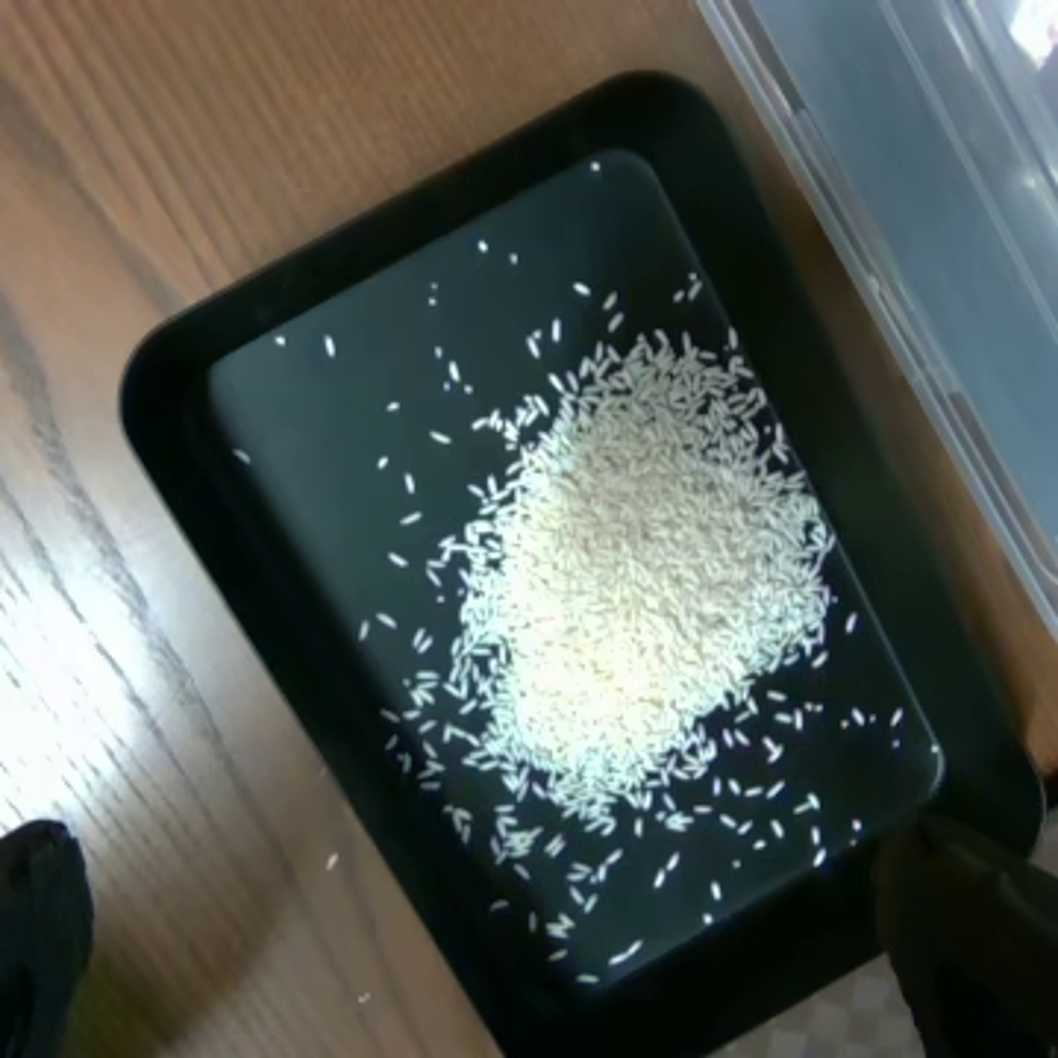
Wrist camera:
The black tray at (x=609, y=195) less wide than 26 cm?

Yes

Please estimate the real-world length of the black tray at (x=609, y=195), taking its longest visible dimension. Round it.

Around 29 cm, longest side.

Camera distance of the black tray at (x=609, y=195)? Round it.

About 30 cm.

